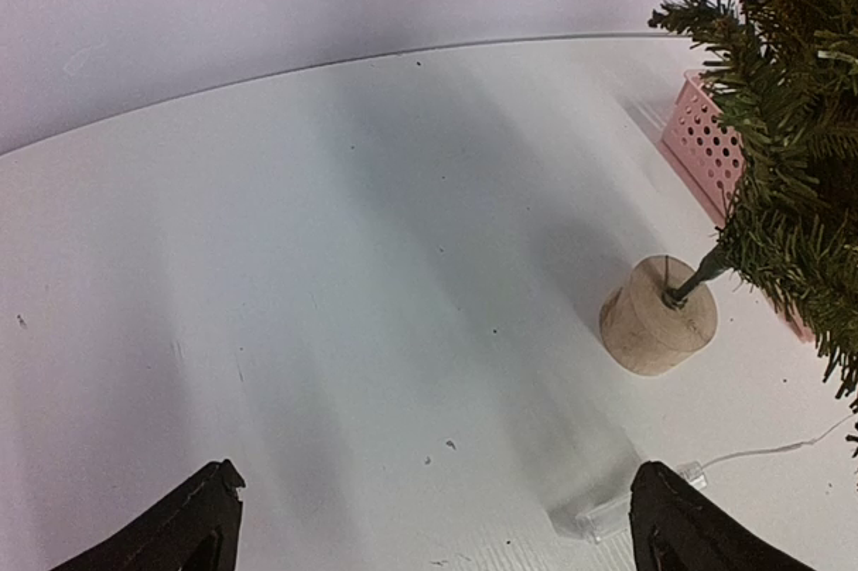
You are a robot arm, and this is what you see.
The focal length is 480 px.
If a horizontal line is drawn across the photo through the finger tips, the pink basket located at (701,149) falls above it.
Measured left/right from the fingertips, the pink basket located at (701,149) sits 258 mm to the right.
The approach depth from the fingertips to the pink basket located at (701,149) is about 362 mm.
